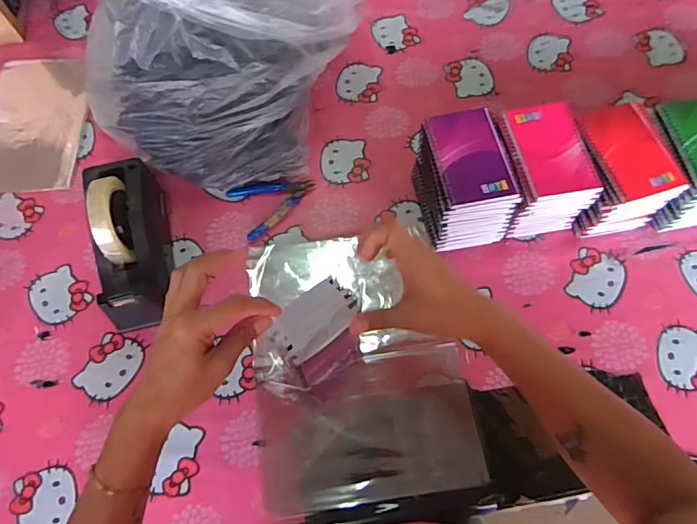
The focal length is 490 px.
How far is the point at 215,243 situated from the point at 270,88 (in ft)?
0.734

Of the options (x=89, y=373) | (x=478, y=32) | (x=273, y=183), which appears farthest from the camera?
(x=478, y=32)

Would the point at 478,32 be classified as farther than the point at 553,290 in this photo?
Yes

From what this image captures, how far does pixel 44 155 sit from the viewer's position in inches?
29.78

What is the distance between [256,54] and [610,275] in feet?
1.786

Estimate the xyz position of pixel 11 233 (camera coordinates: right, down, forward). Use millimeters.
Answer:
(-485, -41, 711)

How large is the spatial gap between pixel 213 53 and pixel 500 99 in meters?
0.448

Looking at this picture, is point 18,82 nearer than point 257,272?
No

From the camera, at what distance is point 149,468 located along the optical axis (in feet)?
1.290

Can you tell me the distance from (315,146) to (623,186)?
423mm

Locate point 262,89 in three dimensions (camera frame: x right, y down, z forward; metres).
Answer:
(-0.113, -0.228, 0.653)

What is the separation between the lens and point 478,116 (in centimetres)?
61.4

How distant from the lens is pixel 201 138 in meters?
0.650

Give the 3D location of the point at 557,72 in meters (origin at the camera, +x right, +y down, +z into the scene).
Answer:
(0.343, -0.310, 0.808)

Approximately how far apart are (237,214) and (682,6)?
0.850 metres

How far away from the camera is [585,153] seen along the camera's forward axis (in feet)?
1.958

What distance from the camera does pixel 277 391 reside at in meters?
0.620

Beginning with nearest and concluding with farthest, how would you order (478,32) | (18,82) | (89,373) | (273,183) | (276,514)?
(276,514), (89,373), (273,183), (478,32), (18,82)

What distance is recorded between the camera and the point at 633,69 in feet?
2.683

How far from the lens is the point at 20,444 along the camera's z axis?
1.939ft

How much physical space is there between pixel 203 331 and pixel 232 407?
0.798 ft

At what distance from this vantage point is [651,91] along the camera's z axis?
2.607ft

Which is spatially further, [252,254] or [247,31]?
[252,254]
